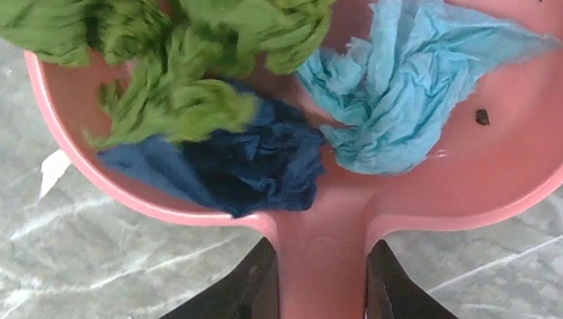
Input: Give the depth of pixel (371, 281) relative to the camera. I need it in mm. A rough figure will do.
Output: 107 millimetres
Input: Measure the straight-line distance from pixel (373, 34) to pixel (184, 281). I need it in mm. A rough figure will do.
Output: 111 millimetres
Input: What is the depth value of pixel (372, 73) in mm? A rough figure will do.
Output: 120 millimetres
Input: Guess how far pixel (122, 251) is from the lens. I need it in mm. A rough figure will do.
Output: 176 millimetres
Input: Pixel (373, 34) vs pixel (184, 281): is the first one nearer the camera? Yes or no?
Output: yes
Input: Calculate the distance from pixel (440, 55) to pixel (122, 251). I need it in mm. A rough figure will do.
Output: 124 millimetres
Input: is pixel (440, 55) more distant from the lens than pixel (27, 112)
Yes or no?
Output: no
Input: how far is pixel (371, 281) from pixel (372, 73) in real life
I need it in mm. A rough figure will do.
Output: 50 millimetres
